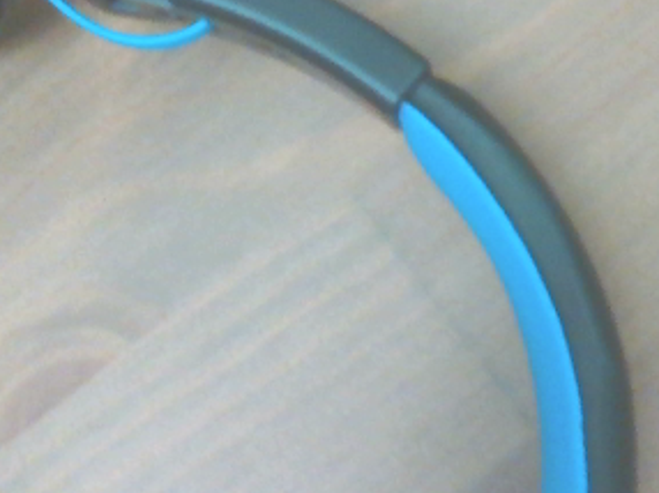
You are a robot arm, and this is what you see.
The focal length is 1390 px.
Input: ok so the curved headband at (561, 346) and the spot at (40, 47), which one is further away from the camera in this shot
Output: The spot at (40, 47)
Input: Can you tell if the spot at (648, 385) is more than 0.33 meters away from the camera?
Output: No
Input: Find the distance between the spot at (657, 146) and the camera. Roughly is fine.
Output: 0.19 meters
Input: Distance of the spot at (514, 40) from the lens? Roughly is fine.
Output: 0.20 meters
